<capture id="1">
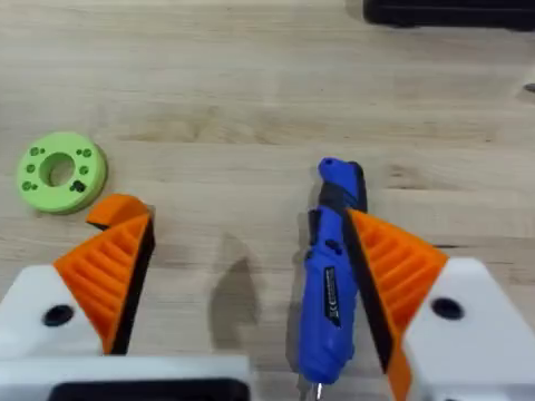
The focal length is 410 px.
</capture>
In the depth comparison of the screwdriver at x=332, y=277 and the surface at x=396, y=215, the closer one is the screwdriver at x=332, y=277.
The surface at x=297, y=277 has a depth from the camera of 15.9 in.
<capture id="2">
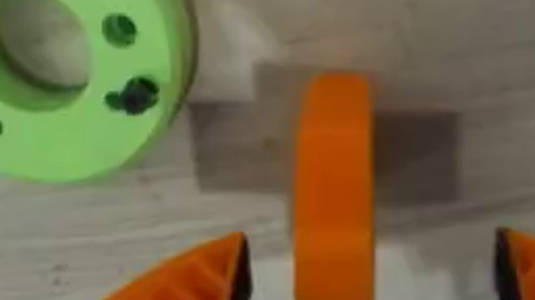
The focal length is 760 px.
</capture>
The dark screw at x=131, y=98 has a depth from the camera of 9.0 in.
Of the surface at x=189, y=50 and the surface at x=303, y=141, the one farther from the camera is the surface at x=189, y=50.
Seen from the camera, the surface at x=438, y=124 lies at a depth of 9.8 in.
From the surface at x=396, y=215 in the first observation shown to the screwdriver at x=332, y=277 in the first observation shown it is 4.2 in.
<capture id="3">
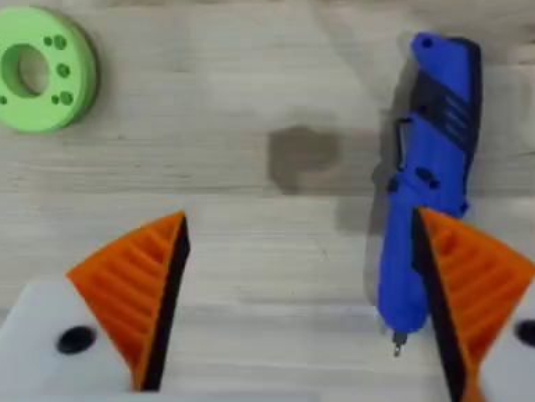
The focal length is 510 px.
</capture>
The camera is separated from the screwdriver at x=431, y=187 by 12.9 in.
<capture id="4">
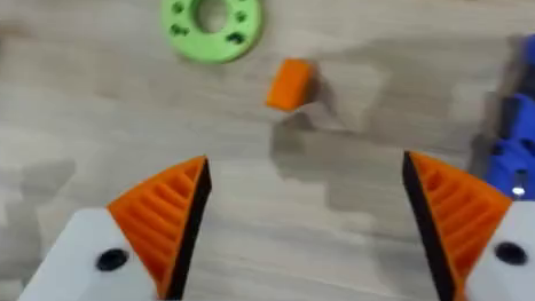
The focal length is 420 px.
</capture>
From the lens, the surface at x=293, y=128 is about 15.5 in away.
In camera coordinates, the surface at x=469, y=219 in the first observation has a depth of 16.5 in.
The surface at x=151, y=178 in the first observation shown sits 16.9 in from the camera.
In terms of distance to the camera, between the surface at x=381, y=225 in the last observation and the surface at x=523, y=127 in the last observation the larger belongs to the surface at x=381, y=225 in the last observation.
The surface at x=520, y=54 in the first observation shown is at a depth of 18.5 in.
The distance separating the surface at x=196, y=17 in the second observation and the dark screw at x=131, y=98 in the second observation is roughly 1.4 in.
